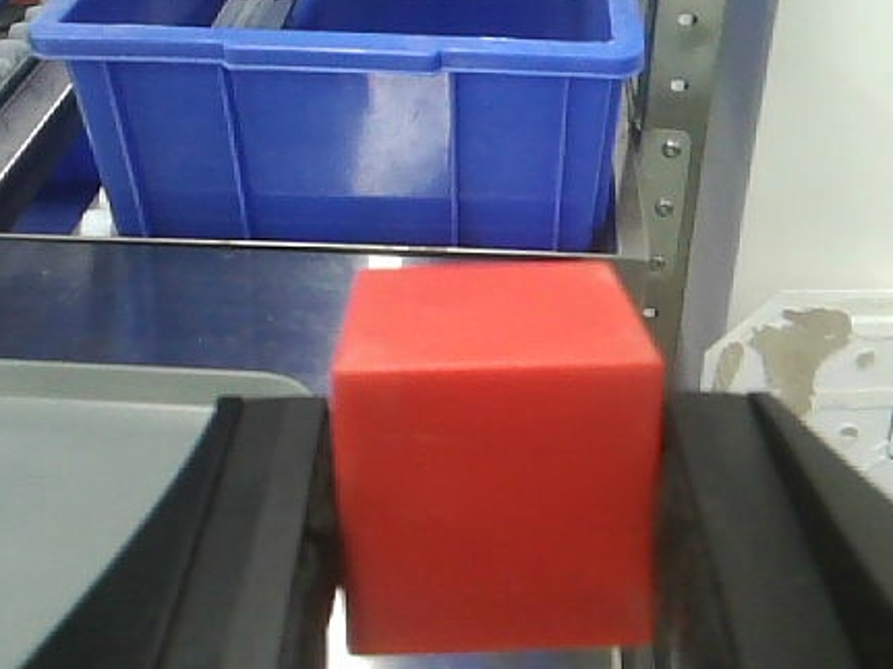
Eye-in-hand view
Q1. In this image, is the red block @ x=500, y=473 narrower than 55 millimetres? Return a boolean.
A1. True

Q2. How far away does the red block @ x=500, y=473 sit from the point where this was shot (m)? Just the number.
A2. 0.106

